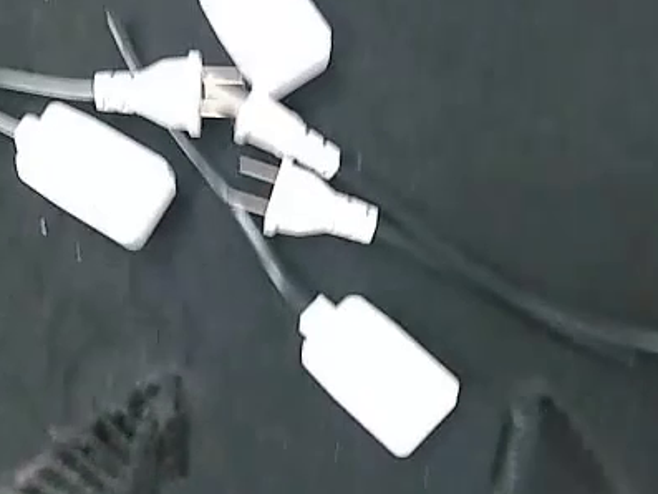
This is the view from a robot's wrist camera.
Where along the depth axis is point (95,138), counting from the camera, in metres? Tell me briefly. Approximately 0.246 meters.
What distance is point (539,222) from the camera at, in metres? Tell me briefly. I'd estimate 0.279 meters.
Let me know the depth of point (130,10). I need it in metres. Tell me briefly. 0.269 meters from the camera.
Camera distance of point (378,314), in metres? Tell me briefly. Somewhere near 0.258 meters.
